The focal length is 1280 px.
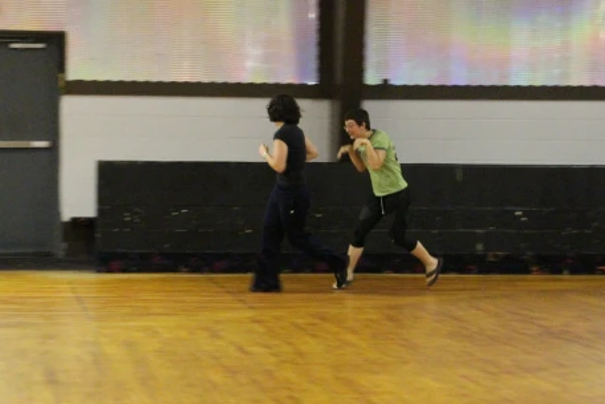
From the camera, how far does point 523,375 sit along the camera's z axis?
648 cm

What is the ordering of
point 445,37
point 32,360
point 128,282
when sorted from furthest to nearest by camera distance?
point 445,37 > point 128,282 > point 32,360

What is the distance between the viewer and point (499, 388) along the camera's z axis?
19.9 feet

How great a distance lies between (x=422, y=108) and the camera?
13.7m

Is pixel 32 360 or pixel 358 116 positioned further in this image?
pixel 358 116

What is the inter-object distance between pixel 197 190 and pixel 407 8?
10.2 feet

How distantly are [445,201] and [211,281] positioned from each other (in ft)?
8.40

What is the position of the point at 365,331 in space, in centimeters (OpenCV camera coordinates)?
(40, 83, 815)

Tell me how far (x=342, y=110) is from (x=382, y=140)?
7.61ft

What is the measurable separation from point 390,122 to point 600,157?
2.35 m

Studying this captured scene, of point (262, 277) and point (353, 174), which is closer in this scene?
point (262, 277)

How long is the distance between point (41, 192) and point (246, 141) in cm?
222

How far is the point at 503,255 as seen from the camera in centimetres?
1281

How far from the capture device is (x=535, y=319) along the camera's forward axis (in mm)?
8918

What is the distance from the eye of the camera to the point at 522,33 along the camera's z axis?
13.9 m

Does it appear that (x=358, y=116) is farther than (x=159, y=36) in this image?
No

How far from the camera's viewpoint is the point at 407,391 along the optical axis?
5.97m

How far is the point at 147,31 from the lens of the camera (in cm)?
1344

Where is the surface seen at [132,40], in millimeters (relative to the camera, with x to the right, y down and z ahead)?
(-1783, -1686, 13425)

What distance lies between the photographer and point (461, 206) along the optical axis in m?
12.8

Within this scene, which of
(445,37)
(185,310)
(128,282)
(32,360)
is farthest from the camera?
(445,37)

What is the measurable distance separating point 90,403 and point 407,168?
741 centimetres

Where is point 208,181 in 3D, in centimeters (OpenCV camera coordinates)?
(-92, -20, 1260)
